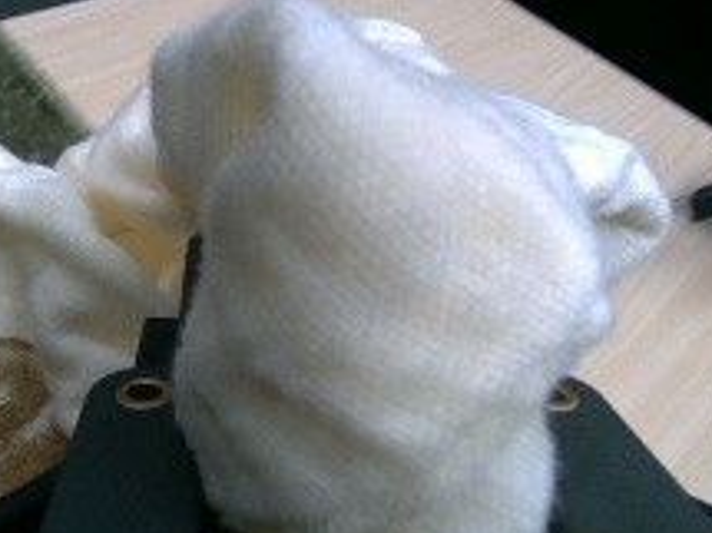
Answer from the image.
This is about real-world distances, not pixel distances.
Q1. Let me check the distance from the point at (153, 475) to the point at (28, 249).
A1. 0.10 m

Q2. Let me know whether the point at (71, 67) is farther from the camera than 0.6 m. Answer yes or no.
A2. no

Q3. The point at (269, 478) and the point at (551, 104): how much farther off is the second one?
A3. 0.51 m

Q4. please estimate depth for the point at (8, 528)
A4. 0.07 m

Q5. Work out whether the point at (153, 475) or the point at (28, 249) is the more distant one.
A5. the point at (28, 249)

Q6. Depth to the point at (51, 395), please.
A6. 0.15 m

